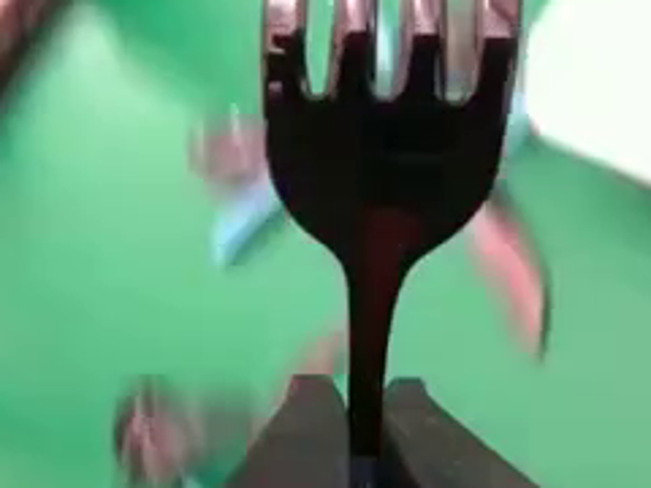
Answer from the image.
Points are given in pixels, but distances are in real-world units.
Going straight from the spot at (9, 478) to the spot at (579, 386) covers 0.311 m.
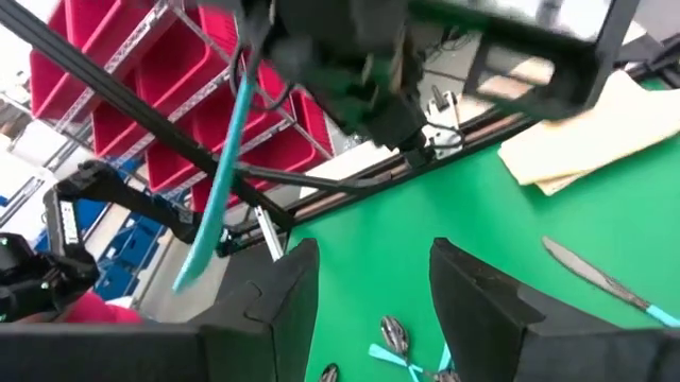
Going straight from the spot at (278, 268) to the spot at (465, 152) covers 0.610 m.
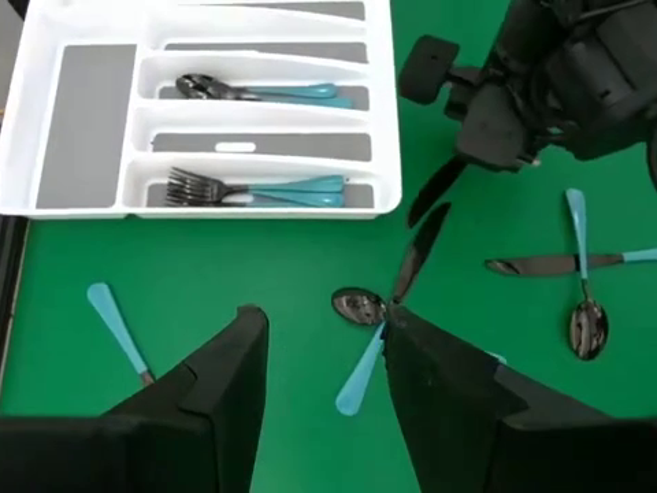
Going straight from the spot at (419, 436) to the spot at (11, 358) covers 0.448 m.
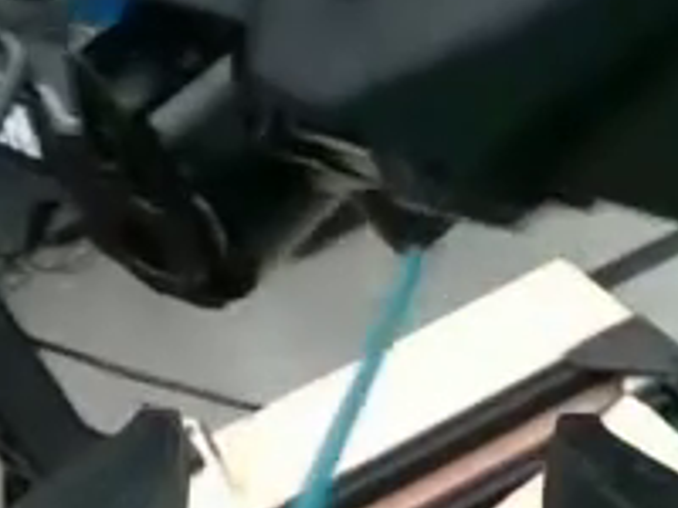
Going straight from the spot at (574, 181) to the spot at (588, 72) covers 0.024 m.
